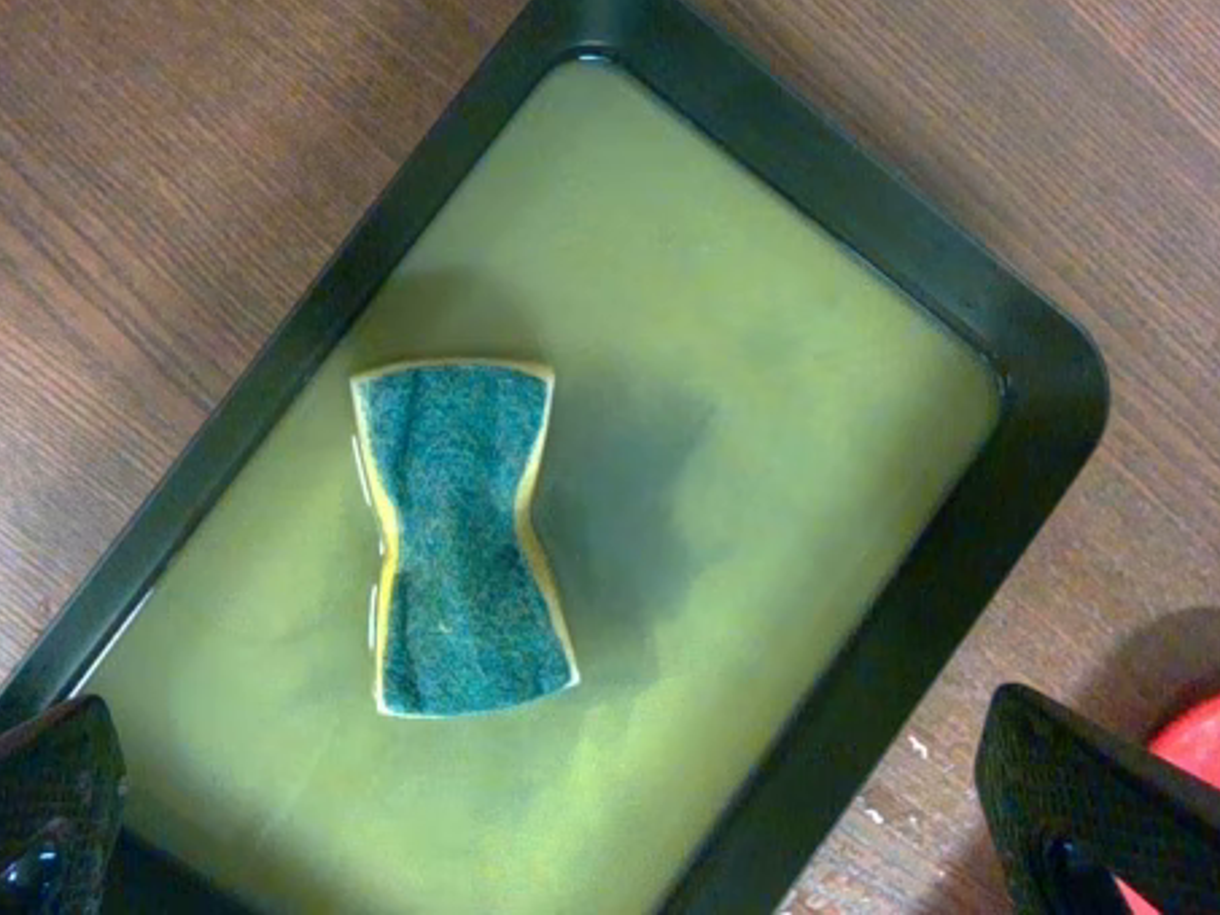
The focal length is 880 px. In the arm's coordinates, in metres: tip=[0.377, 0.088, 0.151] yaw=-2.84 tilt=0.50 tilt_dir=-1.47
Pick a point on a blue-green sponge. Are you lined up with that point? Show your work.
Blue-green sponge: pixel (467, 628)
Spot straight below the gripper: (498, 578)
Gap right in the picture ~ -0.008 m
Gap up in the picture ~ -0.013 m
Picture right, in the arm's axes = (cos(yaw), sin(yaw)) = (cos(-2.84), sin(-2.84)) = (-0.955, -0.297)
Picture up, in the arm's axes = (-sin(yaw), cos(yaw)) = (0.297, -0.955)
Move = gap right * picture right + gap up * picture up = -0.008 * (-0.955, -0.297) + (-0.013) * (0.297, -0.955) = (0.004, 0.015) m
New position = tip + move = (0.377, 0.088) + (0.004, 0.015) = (0.381, 0.103) m
Length of the move = sqrt(0.004**2 + 0.015**2) = 0.016 m
Lined up (within 0.02 m)? 0.016 < 0.02, so yes
